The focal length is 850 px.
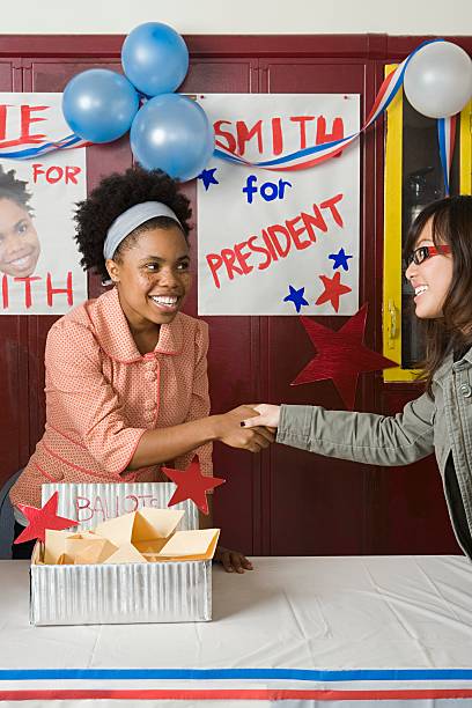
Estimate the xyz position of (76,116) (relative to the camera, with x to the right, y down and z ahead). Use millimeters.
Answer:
(-577, -862, 3068)

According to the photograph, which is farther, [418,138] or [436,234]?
[418,138]

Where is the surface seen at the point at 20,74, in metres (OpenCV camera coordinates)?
(-0.85, -1.11, 3.35)

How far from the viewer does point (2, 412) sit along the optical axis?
11.4 feet

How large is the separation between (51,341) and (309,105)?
67.1 inches

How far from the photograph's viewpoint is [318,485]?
354 cm

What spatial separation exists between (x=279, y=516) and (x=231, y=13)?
2051mm

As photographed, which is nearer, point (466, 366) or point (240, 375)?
point (466, 366)

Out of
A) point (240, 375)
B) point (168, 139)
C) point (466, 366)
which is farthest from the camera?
point (240, 375)

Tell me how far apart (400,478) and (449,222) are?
5.69ft

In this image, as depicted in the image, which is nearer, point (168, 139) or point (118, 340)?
point (118, 340)

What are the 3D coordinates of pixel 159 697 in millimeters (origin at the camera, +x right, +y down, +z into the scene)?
(-124, 554, 1366)

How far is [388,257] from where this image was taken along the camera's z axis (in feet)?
11.3

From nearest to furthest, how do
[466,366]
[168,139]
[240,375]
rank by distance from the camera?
[466,366] < [168,139] < [240,375]

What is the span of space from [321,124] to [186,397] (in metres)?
1.56

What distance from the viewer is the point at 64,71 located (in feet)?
11.0

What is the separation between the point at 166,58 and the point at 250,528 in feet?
6.19

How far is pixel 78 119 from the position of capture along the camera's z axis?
10.1 ft

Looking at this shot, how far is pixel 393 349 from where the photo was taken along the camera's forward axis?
3.46m

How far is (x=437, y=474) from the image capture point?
11.7 feet

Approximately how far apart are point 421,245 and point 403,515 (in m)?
1.78

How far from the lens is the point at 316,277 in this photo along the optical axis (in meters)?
3.45

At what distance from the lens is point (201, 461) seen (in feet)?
7.44
